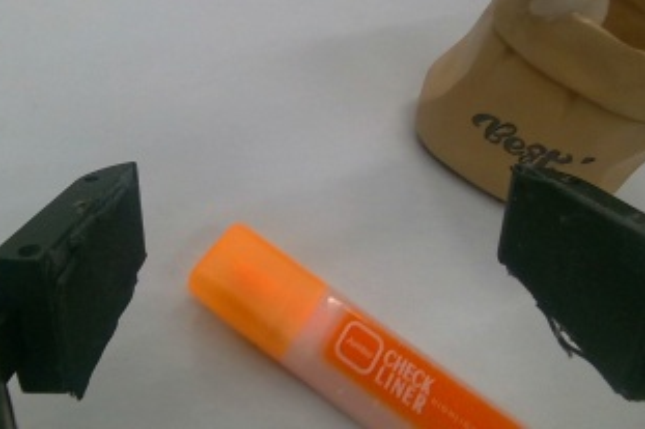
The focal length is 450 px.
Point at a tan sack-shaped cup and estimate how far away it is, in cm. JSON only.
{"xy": [565, 92], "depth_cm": 13.7}
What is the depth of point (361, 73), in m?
0.218
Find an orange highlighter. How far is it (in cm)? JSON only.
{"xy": [276, 303], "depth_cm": 13.0}
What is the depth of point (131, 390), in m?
0.128
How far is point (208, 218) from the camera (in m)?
0.163
